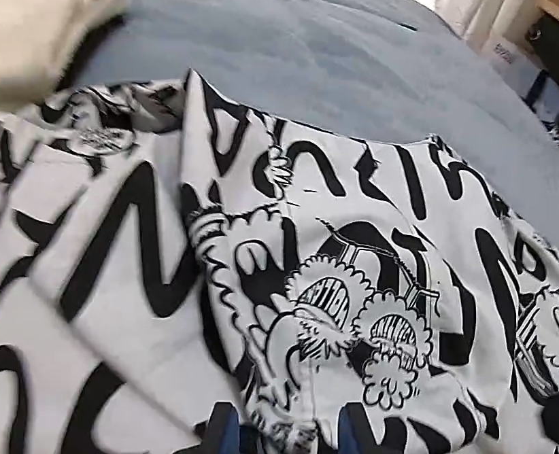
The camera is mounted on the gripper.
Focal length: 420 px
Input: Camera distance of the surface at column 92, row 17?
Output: Roughly 36.3 centimeters.
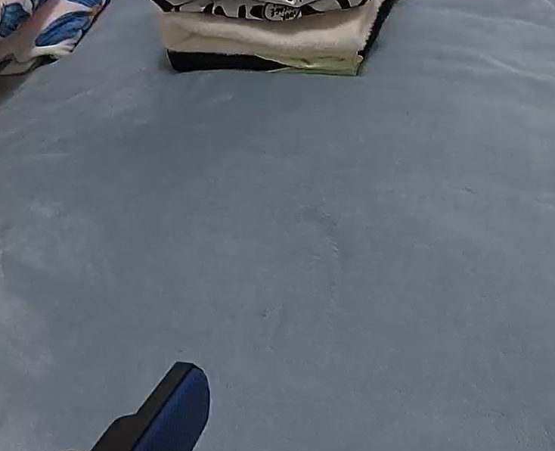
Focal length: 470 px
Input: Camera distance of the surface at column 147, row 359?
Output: Roughly 34.9 centimeters.
